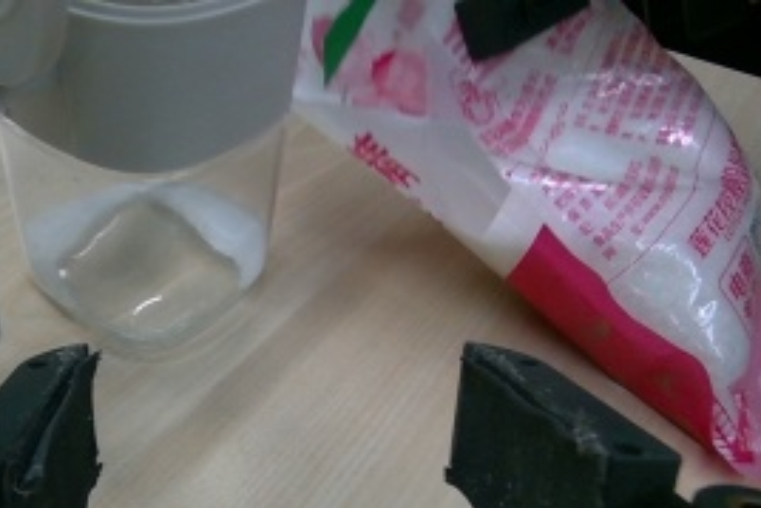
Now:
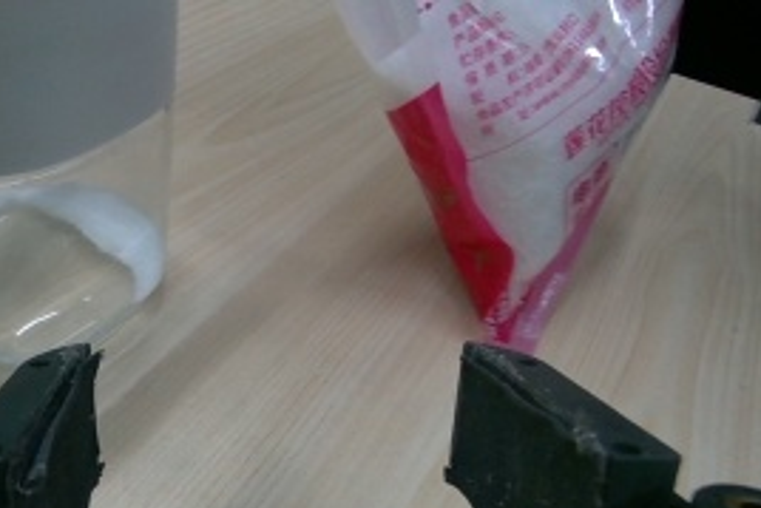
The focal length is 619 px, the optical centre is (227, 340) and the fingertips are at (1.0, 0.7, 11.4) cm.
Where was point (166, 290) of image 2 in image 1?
[266, 278]
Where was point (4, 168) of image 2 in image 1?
[154, 167]
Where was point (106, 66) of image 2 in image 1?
[242, 85]
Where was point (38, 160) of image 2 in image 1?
[173, 162]
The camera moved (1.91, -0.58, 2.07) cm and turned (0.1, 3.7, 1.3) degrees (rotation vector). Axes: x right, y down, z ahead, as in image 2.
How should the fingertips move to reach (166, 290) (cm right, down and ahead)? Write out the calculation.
Same point in image 1: (266, 278)
Lens distortion: small
Corrected for the turn = (266, 278) rotated by (-0.1, -3.7, -1.3) degrees = (225, 279)
Parallax in x = 225 - 166 = 59 px
Pixels from centre = 225 - 227 = -2 px
Depth = (focal length * move right - pixels from centre * move ahead) / parallax = (619 * 1.91 - (-2) * 2.07) / 59 = (1182.29 - (-4.14)) / 59 = 1186.43 / 59 = 20.1 cm
Right of the camera = (x - centre x) * depth / focal length = (166 - 227) * 20.1 / 619 = -2.0 cm
Down from the camera = (y - centre y) * depth / focal length = (290 - 340) * 20.1 / 619 = -1.6 cm
Offset = (right, down, depth) - fingertips = (-2.0, -1.6, 20.1) - (1.0, 0.7, 11.4) = (-3.0, -2.3, 8.7) cm
Would the fingertips close on that exact spot? no
